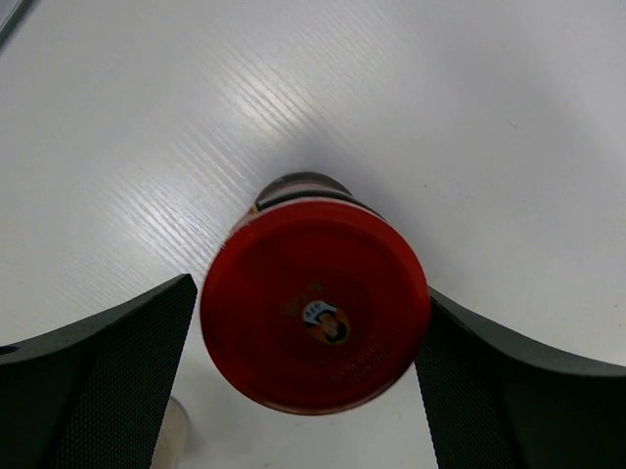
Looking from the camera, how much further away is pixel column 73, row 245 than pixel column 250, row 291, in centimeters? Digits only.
12.8

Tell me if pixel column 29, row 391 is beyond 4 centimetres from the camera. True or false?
True

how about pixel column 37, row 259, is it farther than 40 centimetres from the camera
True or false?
False

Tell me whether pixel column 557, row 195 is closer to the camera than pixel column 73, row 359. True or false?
False

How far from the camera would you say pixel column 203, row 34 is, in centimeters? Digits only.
20.7

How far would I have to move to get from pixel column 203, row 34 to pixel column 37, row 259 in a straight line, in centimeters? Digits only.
16.8

